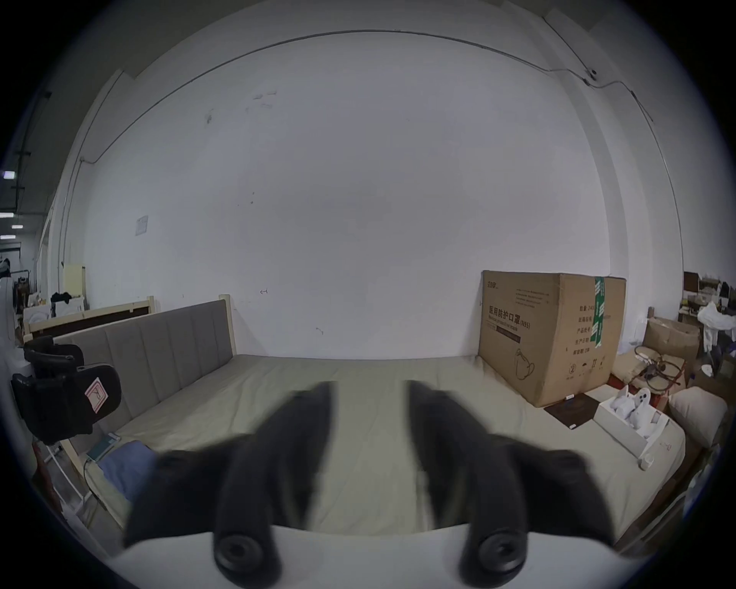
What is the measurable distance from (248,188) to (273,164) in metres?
0.213

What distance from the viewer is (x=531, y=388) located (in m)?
0.630

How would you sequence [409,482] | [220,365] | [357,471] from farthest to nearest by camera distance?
[220,365], [357,471], [409,482]

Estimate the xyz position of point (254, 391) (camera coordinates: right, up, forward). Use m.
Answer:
(-0.479, -0.408, 0.782)

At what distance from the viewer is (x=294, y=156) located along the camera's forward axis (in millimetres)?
1088

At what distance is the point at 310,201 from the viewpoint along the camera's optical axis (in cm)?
111.7

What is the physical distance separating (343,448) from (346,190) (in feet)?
3.835

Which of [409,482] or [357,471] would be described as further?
[357,471]

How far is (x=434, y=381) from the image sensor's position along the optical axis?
0.887 metres

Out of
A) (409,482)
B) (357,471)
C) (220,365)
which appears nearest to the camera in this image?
(409,482)

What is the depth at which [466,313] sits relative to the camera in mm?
1158

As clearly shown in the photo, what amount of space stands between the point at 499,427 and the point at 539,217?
1277mm

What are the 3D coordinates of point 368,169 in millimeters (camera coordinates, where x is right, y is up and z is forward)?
(4, 701, 1089)

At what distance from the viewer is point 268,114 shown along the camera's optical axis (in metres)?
1.054

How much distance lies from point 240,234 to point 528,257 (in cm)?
177.2

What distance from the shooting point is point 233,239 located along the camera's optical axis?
114.8 cm

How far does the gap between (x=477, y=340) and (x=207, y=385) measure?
1.448 meters

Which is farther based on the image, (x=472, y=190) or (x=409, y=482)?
(x=472, y=190)

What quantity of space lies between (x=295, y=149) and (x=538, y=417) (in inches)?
68.67

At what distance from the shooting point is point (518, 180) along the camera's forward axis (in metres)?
1.050

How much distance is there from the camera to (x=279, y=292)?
1173mm

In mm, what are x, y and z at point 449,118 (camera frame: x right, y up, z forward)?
(519, 1124, 1029)

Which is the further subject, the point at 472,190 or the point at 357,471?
the point at 472,190
